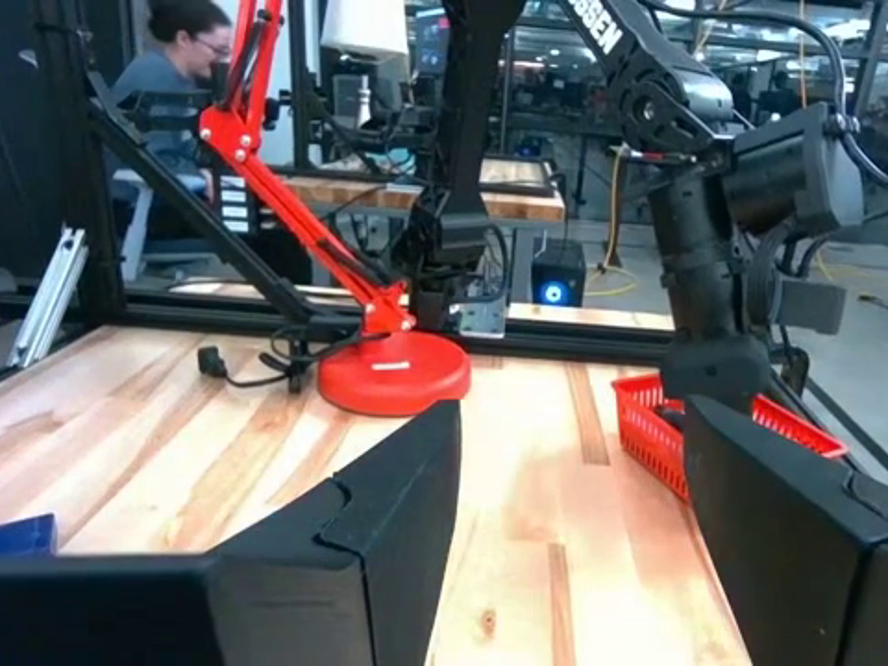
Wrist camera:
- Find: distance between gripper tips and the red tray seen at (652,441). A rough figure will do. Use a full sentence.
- The gap between the jaw tips and the red tray seen at (652,441) is about 38 centimeters.
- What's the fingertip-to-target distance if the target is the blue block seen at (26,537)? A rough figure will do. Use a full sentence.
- Right now, the blue block seen at (26,537) is 39 centimeters from the gripper tips.
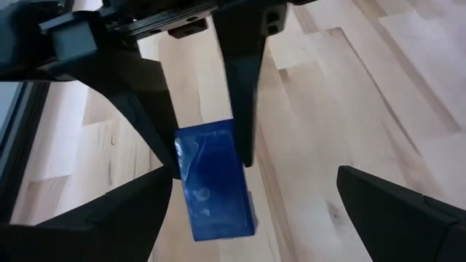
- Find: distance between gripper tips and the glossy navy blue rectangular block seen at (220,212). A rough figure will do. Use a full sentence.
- The gap between the jaw tips and the glossy navy blue rectangular block seen at (220,212) is about 3 centimeters.
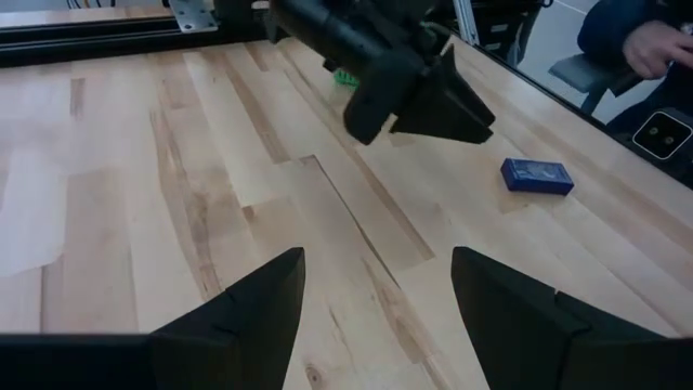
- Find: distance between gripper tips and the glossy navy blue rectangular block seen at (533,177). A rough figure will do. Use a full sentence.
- The gap between the jaw tips and the glossy navy blue rectangular block seen at (533,177) is about 29 centimeters.
